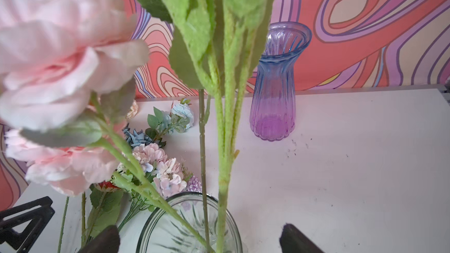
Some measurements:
I want to know the distance between the gripper fingertips and the vase at (272, 117). (Unit: centimeters) Just the number. Answer: 34.2
Measured only along the gripper's pointing direction, how far away from the fingertips is the pink bloom at (46, 34), in centimeters? Just the number. Answer: 0.7
Relative to where the hand is now, is the pink bloom at (46, 34) left or right? Answer: left
